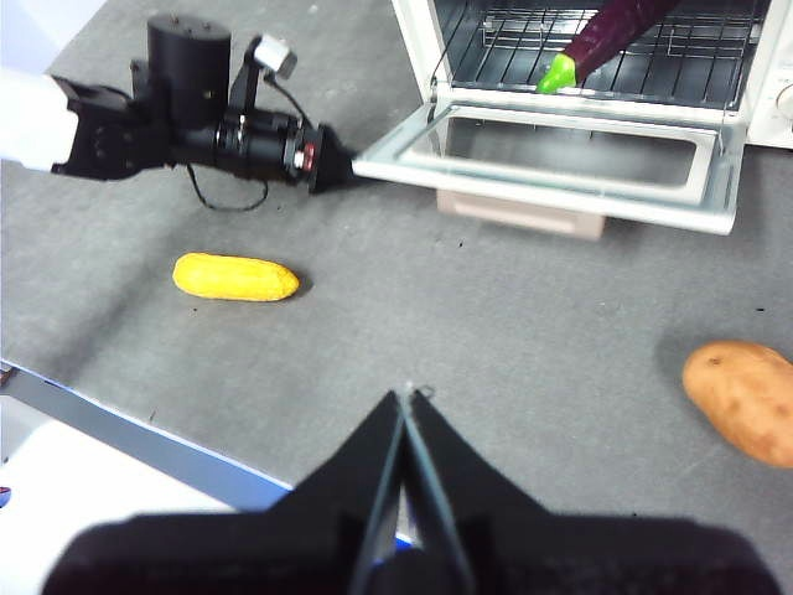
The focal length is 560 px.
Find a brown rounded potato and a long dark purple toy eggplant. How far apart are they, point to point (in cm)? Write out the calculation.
Brown rounded potato: at (744, 399), depth ≈ 35.6 cm
Long dark purple toy eggplant: at (613, 37), depth ≈ 44.2 cm
Offset in the image plane ≈ 27.4 cm
Depth offset = 44.2 − 35.6 = 8.6 cm
Total distance = √(offset in the image plane² + depth offset²) = √(27.4² + 8.6²) = 28.7 cm
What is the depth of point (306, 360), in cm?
51.6
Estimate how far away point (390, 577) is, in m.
0.075
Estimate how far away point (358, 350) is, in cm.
50.7
